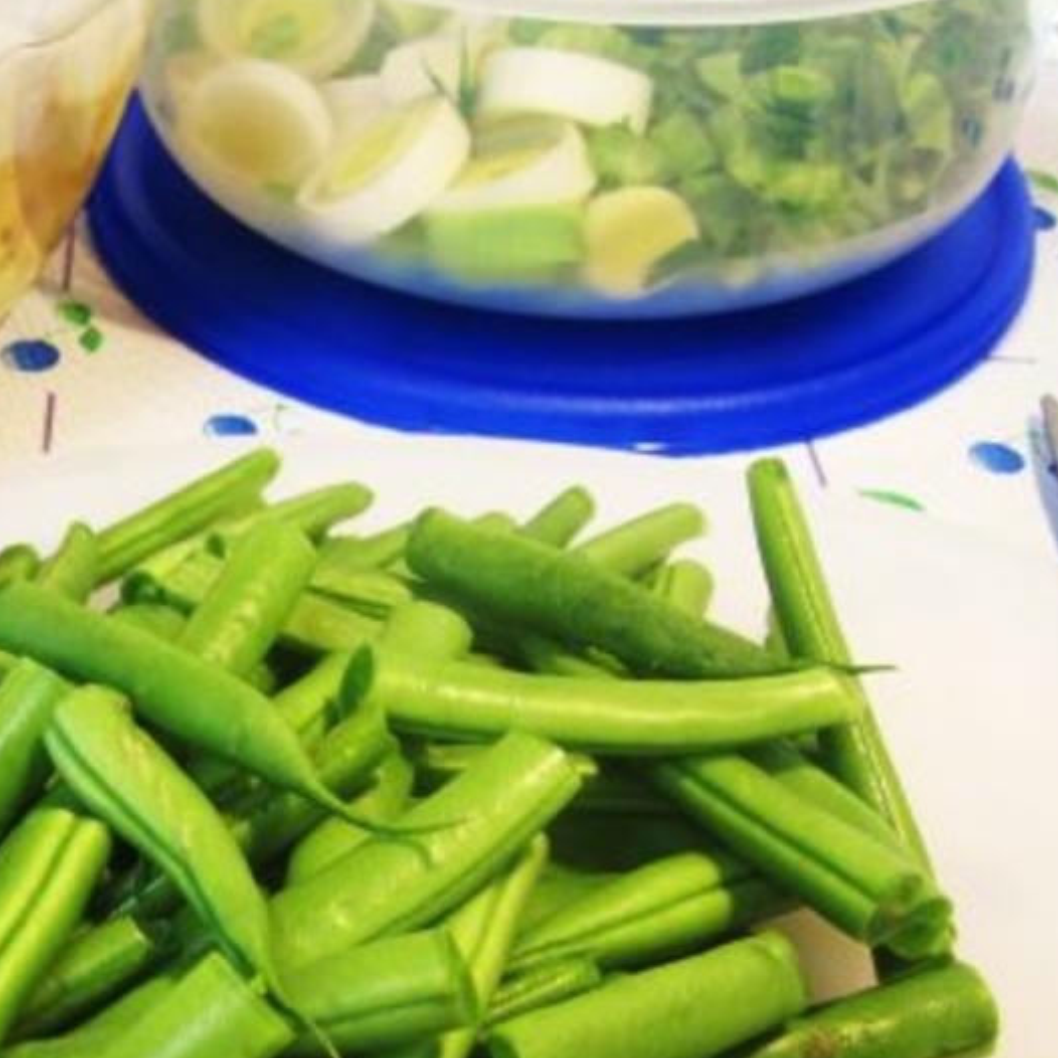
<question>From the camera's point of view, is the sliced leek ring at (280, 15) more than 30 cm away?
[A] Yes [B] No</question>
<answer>[A]</answer>
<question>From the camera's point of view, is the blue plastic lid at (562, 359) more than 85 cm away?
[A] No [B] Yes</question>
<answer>[A]</answer>
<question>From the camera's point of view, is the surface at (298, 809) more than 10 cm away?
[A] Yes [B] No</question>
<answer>[A]</answer>
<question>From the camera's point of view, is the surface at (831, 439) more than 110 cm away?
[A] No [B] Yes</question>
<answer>[A]</answer>
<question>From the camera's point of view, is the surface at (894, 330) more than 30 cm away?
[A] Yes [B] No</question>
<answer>[A]</answer>
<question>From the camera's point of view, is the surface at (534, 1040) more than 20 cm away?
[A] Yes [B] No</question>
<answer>[A]</answer>
